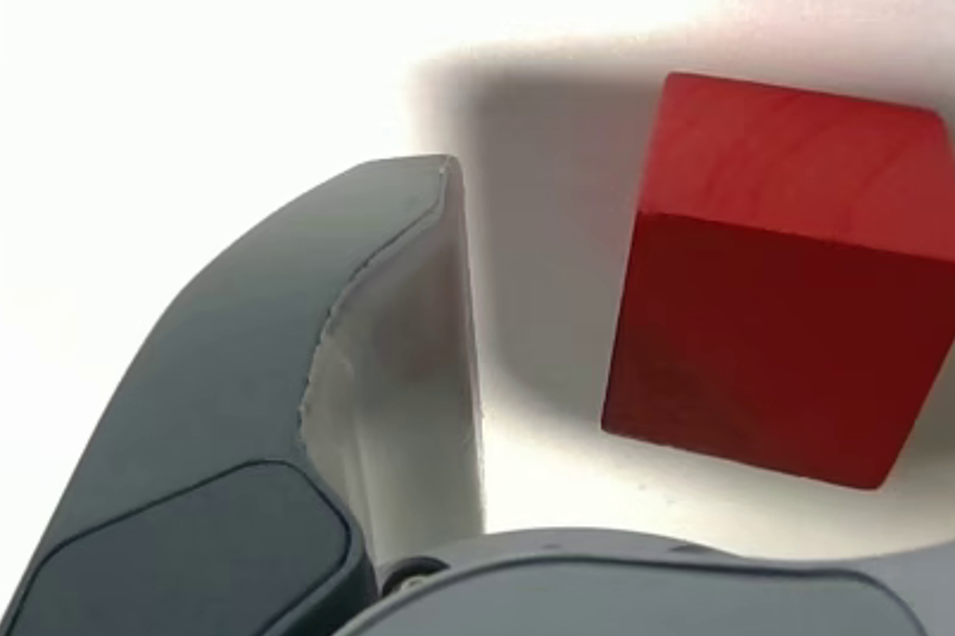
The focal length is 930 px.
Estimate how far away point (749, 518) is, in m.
0.194
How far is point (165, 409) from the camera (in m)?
0.081
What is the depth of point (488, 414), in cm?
19.8
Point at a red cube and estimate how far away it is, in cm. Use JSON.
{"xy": [804, 266], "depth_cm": 10.7}
